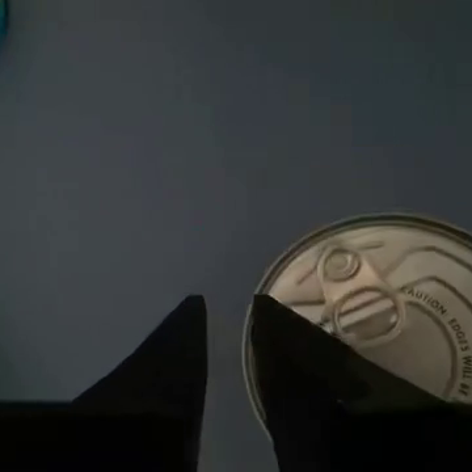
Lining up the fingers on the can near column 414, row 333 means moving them five centimetres to the right and one centimetre down.
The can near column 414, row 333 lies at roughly twelve centimetres from the camera.
